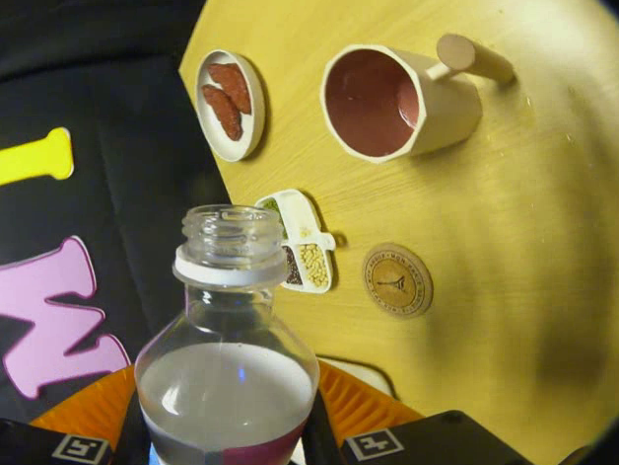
How do pixel <139, 322> and pixel <447, 239> compare, which is closer to the camera?
Options: pixel <447, 239> | pixel <139, 322>
Answer: pixel <447, 239>
i need the depth for pixel <36, 86>
Options: 584 millimeters | 987 millimeters
Answer: 584 millimeters
Has pixel <26, 399> got more than 200 millimeters of space between it and the camera?
Options: Yes | No
Answer: Yes
Checking: how far is pixel <32, 210> from my camera right now?
Options: 519 millimeters | 166 millimeters | 294 millimeters
Answer: 519 millimeters
